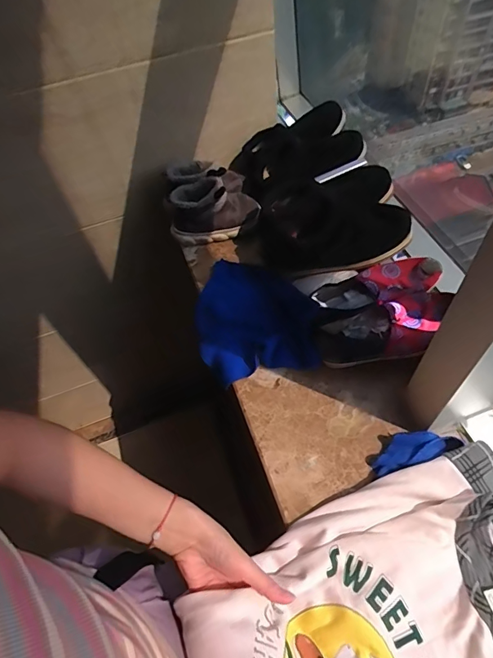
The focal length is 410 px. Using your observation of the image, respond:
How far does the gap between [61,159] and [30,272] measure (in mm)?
351

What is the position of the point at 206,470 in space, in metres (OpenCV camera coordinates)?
(-0.138, 0.489, 1.435)

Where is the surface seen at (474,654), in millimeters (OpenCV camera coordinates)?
(243, 346, 435)

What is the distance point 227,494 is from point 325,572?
98.1 centimetres

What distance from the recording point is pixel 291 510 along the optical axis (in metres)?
0.553

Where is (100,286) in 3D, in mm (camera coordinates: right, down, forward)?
(-381, -111, 1081)

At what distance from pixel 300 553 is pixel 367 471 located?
14.5cm

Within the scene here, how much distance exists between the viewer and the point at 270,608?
1.500ft

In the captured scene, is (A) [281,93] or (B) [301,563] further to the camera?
(A) [281,93]

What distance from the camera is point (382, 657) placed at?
43.8 centimetres

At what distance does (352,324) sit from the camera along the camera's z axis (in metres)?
0.653

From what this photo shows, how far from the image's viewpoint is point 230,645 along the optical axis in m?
0.417

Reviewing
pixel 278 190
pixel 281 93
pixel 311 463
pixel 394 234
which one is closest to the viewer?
pixel 311 463

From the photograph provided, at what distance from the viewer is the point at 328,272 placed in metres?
0.725

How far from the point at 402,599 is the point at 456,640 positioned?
64 mm

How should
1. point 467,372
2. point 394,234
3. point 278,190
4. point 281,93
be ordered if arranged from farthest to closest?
point 281,93 → point 278,190 → point 394,234 → point 467,372

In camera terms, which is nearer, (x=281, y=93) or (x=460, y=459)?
(x=460, y=459)

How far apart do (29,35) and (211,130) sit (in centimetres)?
35.6

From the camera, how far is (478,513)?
478 millimetres

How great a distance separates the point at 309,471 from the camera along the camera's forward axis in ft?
1.905

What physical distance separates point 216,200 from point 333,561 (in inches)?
24.89

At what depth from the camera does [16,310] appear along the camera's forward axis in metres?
1.105

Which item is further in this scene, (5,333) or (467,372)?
(5,333)
